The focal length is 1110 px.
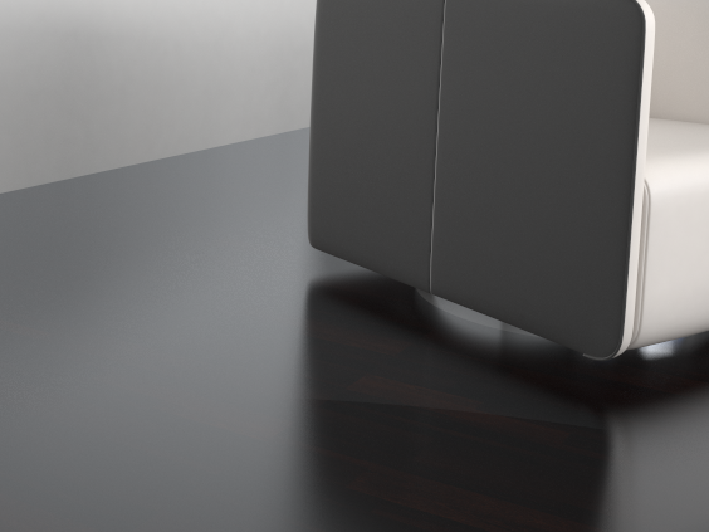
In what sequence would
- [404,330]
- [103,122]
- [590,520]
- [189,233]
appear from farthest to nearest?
1. [103,122]
2. [189,233]
3. [404,330]
4. [590,520]

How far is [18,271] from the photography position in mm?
2396

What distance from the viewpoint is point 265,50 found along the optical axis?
425cm

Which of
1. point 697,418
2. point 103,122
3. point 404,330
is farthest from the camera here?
point 103,122

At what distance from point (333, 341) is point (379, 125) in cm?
47

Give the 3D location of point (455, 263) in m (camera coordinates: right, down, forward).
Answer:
(0.19, -0.01, 2.15)

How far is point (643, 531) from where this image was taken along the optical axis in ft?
4.84

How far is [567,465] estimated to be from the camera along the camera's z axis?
164 cm

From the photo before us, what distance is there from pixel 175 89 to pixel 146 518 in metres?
2.54

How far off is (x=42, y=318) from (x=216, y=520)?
0.82 m

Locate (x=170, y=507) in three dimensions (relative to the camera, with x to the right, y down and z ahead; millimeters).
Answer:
(-233, 299, 1450)

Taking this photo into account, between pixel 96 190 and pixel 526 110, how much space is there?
1.66 meters

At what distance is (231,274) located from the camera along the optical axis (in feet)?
8.07

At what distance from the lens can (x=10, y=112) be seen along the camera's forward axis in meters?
3.09

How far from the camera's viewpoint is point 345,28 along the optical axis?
2.32 meters

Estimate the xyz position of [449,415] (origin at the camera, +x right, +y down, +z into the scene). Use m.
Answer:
(0.15, 0.23, 1.79)

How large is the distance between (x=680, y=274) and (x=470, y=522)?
0.69m

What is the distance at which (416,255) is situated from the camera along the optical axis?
2241 millimetres

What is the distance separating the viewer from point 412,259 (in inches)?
88.6

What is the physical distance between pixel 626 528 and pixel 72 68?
2.35 meters

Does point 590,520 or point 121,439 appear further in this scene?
point 121,439

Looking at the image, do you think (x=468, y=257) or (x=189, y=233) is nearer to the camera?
(x=468, y=257)
